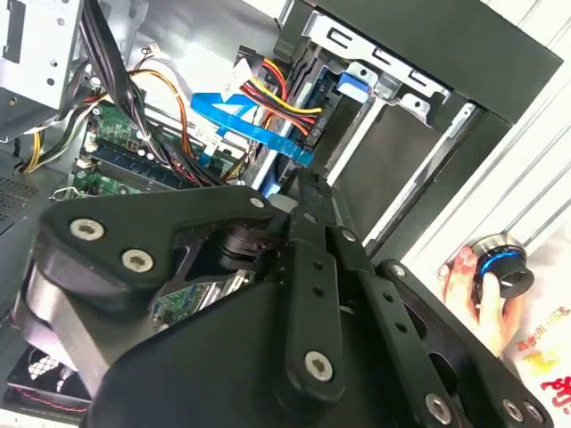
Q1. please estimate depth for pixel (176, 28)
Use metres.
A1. approximately 0.309 metres

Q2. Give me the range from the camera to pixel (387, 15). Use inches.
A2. approximately 6.2 inches

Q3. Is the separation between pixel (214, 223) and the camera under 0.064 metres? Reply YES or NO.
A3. NO

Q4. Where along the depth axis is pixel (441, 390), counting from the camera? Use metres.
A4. approximately 0.069 metres

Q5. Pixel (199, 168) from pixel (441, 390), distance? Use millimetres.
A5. approximately 260 millimetres

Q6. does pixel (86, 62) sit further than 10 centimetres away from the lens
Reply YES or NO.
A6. YES

